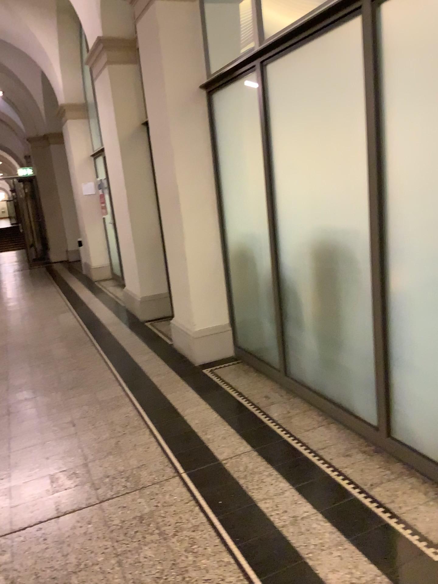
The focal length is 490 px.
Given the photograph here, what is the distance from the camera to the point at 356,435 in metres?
2.68

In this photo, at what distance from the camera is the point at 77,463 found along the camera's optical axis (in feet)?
8.84

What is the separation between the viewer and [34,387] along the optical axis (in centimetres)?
385

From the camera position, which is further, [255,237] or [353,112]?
[255,237]

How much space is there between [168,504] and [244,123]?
2453 mm

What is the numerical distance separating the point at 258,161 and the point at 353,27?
110 cm

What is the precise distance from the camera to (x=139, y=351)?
4.50m

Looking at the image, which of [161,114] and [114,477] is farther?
[161,114]

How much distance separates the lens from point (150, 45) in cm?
370

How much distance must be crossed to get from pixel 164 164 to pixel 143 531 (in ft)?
9.03

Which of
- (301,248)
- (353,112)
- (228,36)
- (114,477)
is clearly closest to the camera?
(353,112)

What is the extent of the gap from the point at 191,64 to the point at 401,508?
3.25 m

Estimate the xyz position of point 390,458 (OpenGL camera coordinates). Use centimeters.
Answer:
(86, -87, -243)

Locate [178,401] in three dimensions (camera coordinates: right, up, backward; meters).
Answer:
(-0.28, -0.80, -3.36)

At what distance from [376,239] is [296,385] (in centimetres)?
140

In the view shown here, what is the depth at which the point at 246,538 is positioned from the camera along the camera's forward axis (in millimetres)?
1993

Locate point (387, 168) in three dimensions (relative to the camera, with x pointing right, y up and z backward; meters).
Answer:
(0.76, 0.53, -2.18)

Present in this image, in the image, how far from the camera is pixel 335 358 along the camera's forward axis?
2822mm

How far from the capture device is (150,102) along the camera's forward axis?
395 centimetres

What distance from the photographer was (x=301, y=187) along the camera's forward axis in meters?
2.87

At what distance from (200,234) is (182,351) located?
1004mm

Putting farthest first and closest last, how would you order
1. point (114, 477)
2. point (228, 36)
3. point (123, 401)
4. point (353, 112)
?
point (228, 36)
point (123, 401)
point (114, 477)
point (353, 112)
